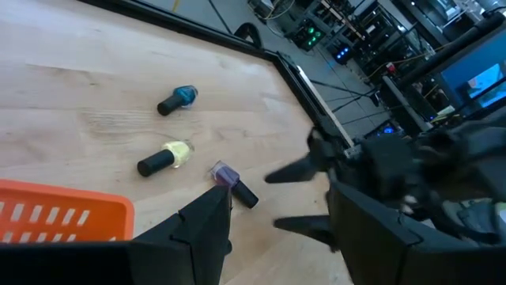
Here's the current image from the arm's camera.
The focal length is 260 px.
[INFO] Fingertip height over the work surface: 14.0 cm
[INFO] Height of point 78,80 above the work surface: 0.0 cm
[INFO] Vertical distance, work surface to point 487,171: 20.1 cm
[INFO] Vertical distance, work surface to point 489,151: 21.1 cm
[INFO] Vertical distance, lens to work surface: 20.3 cm
